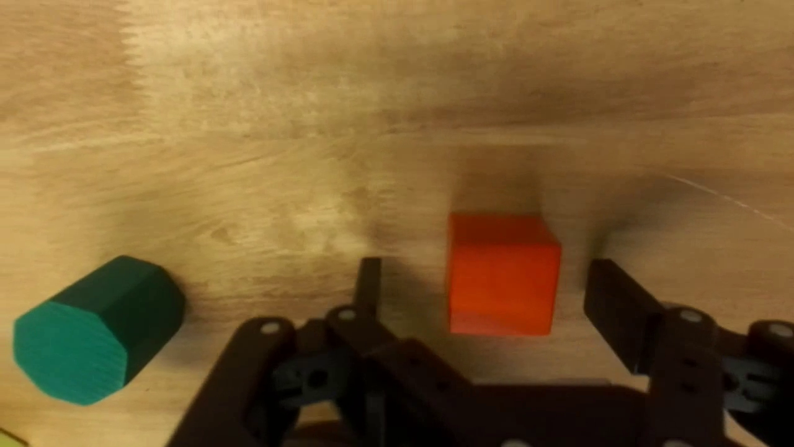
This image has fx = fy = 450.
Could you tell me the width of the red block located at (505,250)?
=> 3.2 cm
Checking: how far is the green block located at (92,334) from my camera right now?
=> 14.4 cm
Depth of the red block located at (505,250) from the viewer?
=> 13.2 cm
